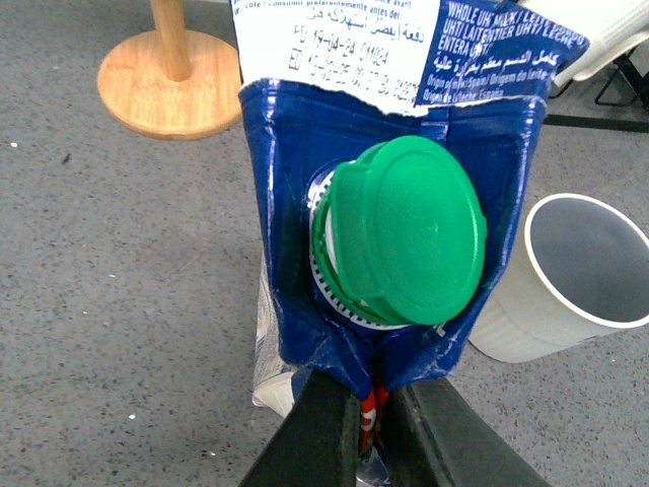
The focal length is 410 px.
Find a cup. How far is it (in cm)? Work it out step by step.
Pixel: (571, 261)
Opposite edges: (546, 354), (616, 210)
Apparent span = √((616 − 546)² + (354 − 210)²) = 160 px
Physical span ≈ 9.4 cm
Depth = focal length × physical span / apparent span = 410 × 9.4 / 160 = 24.1 cm
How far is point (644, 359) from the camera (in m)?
0.303
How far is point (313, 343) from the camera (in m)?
0.075
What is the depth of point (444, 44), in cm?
7.9
